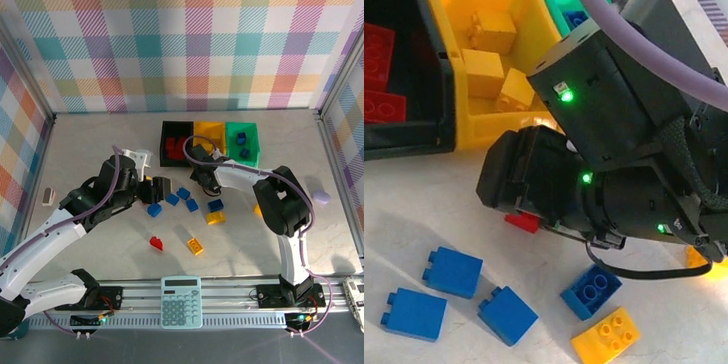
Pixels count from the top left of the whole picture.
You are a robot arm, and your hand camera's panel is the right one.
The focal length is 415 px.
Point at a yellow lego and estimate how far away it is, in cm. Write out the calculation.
Location: (605, 337)
Edge pixels: (578, 358), (633, 322)
Span in pixels = √((633 − 578)² + (358 − 322)²) = 66 px
Real span ≈ 6.0 cm
Distance = focal length × real span ÷ span in pixels = 415 × 6.0 ÷ 66 = 37.7 cm
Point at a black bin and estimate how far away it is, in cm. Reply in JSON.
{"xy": [371, 148], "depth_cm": 32.6}
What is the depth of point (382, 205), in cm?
34.6
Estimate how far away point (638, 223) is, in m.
0.23
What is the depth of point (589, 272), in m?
0.38
